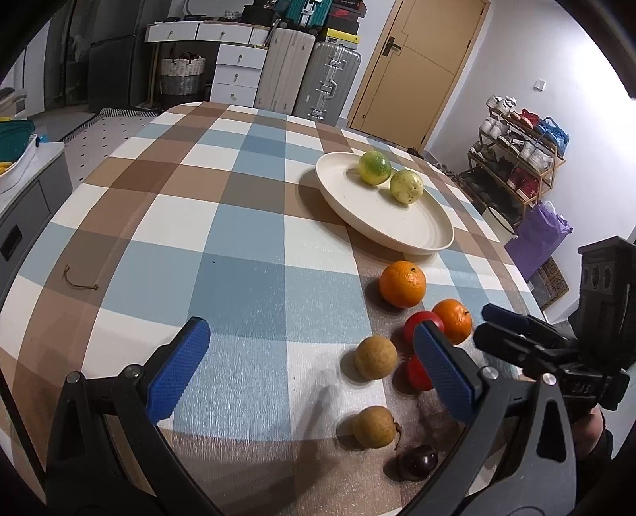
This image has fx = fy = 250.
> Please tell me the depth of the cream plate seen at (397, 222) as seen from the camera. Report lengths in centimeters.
Approximately 31.6 cm
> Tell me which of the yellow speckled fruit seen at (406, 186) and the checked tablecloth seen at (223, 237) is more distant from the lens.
The yellow speckled fruit
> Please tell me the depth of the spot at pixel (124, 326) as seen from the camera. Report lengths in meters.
Approximately 0.121 m
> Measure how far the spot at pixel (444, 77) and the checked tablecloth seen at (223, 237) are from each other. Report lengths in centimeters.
Approximately 304.3 cm
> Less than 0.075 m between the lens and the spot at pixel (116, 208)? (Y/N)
N
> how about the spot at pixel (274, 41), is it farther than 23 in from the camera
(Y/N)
Y
